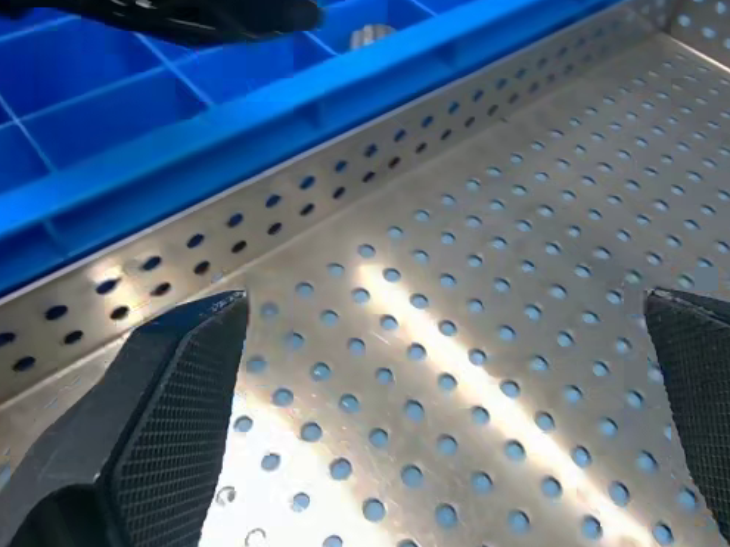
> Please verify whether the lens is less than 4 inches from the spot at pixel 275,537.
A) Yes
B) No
B
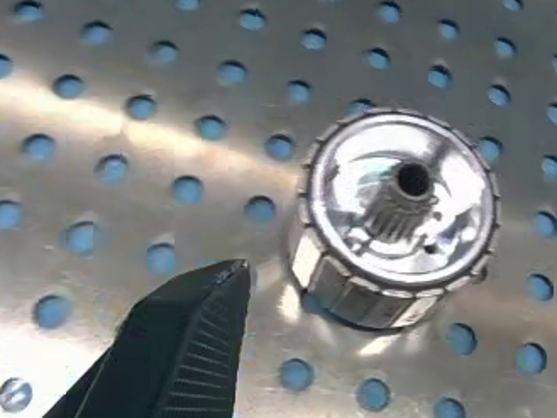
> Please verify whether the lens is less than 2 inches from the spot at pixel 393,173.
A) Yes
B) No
B
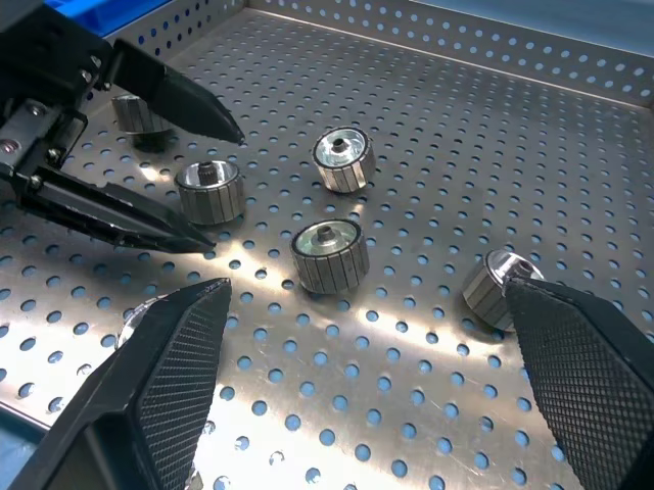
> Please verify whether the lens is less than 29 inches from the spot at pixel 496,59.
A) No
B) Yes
B
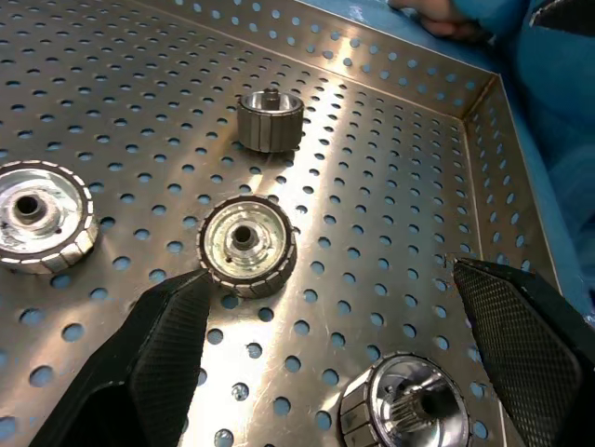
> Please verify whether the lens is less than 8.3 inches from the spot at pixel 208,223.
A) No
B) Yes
B
